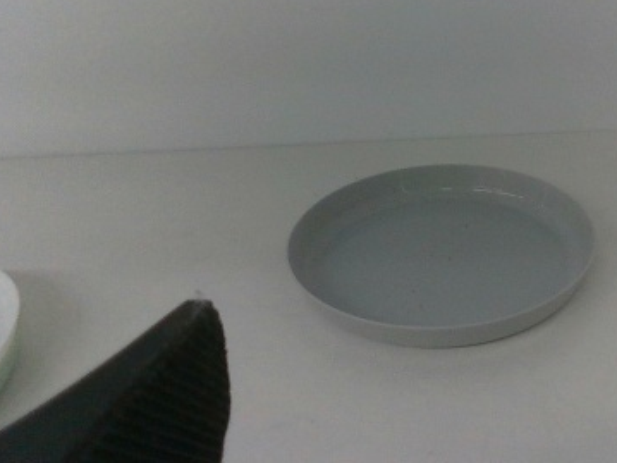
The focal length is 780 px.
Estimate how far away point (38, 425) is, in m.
0.081
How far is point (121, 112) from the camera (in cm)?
65.7
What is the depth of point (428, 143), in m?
0.654
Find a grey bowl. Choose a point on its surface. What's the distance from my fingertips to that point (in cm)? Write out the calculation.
Where the fingertips would meet: at (464, 359), depth ≈ 11.9 cm
Grey bowl: at (442, 250), depth ≈ 49.2 cm
Ahead = object depth - fingertip depth = 49.2 - 11.9 = 37.3 cm
Right of the fingertips ≈ 0.7 cm
Down from the fingertips ≈ 3.1 cm
Distance = √(ahead² + right² + down²) = √(37.3² + 0.7² + 3.1²) = 37.4 cm
